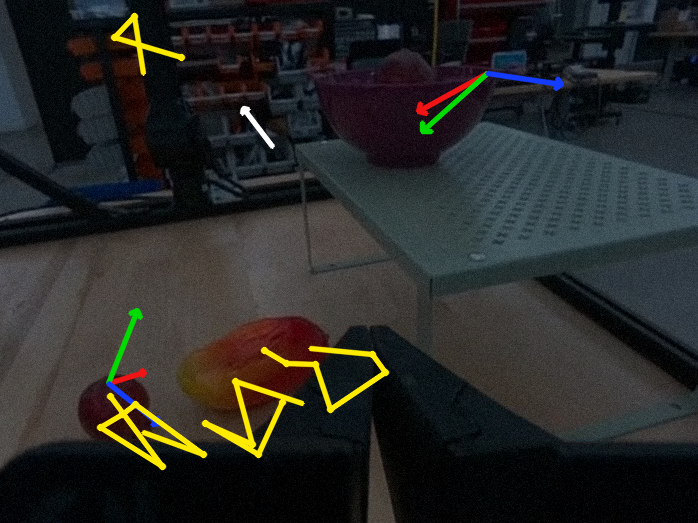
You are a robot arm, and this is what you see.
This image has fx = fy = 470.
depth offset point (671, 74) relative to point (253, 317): 5.040 m
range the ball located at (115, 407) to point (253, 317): 0.185 m
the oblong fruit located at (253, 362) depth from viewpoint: 0.352 m
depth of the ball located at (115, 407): 0.319 m
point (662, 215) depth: 0.287 m
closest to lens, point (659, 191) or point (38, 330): Point (659, 191)
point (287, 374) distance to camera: 0.363 m
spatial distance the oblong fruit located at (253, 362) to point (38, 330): 0.287 m
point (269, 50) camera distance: 2.218 m
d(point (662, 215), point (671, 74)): 6.640 m
